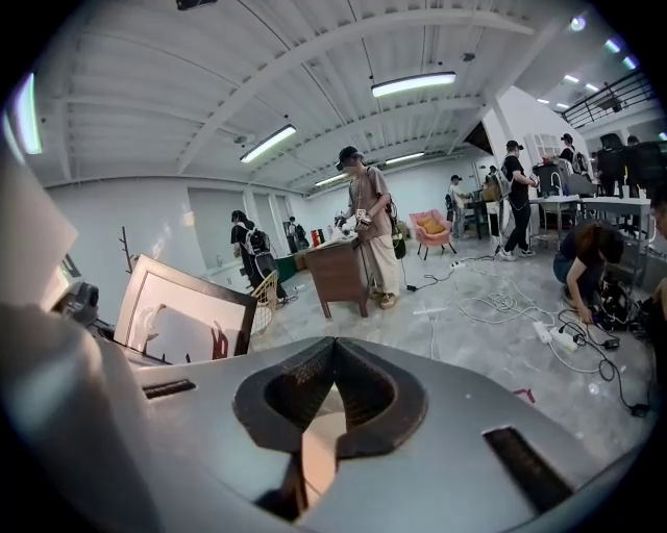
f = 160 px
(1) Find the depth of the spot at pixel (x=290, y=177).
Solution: Maybe 4.68m.
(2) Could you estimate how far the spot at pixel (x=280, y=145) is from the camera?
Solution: That's 2.81m.
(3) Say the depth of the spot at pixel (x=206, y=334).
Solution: About 0.15m from the camera.
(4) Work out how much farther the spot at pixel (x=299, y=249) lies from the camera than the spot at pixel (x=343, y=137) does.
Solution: 2.17m more distance.
